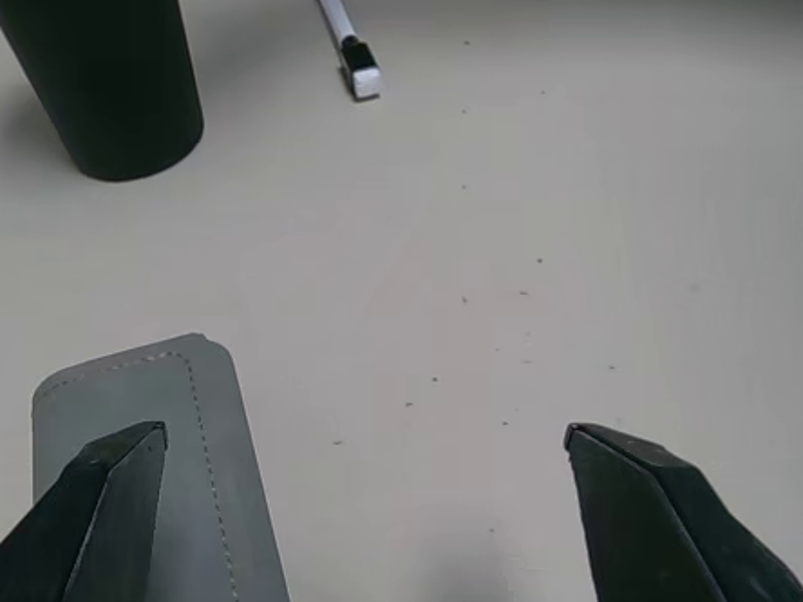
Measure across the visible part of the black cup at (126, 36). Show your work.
Actual size ≈ 6.1 cm
Endpoints: (35, 87), (177, 9)
Size in the image = sqrt((177 - 35)^2 + (87 - 9)^2) = 162 px
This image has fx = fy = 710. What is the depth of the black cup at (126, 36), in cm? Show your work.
Depth = focal length * actual size / size in the image = 710 * 6.1 / 162 = 26.7 cm
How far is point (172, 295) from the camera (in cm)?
25.0
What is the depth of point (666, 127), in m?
0.27
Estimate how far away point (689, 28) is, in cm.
30.4
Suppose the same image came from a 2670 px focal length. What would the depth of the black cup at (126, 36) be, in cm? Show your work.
Depth = focal length * actual size / size in the image = 2670 * 6.1 / 162 = 100.5 cm
